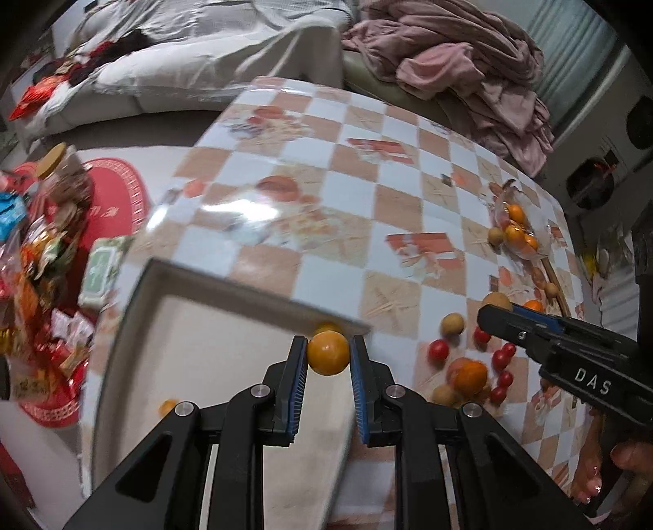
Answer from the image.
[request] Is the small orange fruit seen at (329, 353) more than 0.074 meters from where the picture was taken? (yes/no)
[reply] yes
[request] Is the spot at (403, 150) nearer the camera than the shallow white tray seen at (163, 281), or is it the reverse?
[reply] shallow white tray seen at (163, 281)
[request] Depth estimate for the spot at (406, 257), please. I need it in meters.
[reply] 0.273
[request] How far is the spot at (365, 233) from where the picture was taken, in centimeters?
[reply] 27.5
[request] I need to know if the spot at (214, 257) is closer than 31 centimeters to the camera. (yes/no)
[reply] yes
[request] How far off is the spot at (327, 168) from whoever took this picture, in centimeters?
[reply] 30.3
